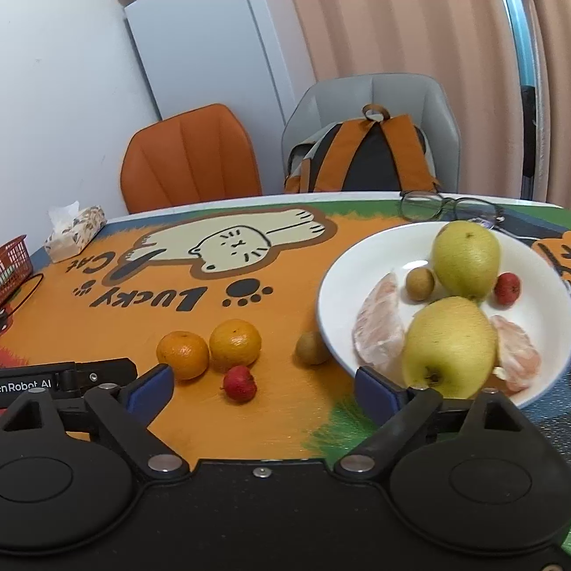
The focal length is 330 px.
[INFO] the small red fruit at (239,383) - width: 0.9 inches
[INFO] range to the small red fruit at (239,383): 8.8 inches
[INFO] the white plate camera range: 7.2 inches
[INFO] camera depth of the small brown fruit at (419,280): 9.6 inches
